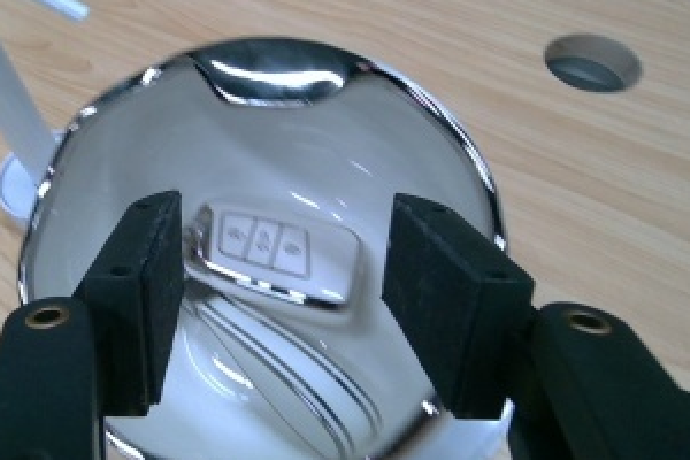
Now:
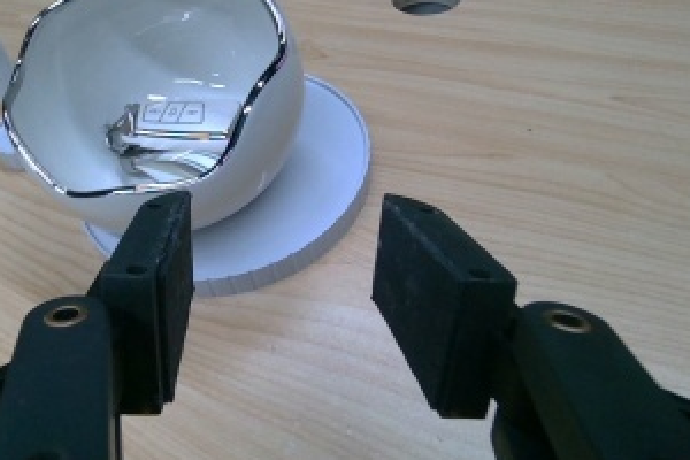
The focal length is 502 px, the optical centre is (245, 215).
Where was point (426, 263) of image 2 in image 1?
on the gripper
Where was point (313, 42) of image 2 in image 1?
hidden
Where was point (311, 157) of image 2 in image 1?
hidden
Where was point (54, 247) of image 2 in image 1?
hidden
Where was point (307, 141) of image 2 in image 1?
hidden
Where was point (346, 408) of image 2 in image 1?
out of view
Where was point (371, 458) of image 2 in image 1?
out of view
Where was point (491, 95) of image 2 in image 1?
[688, 255]
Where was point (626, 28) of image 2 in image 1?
out of view
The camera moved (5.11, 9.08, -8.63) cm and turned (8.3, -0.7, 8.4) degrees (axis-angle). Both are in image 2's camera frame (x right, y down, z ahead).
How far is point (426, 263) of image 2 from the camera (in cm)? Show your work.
Same point in image 1: it moves with the camera, so can't triangulate
Estimated depth ≈ 8.4 cm
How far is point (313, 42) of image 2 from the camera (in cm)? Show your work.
Same point in image 1: hidden, so can't triangulate
Estimated depth ≈ 36.5 cm
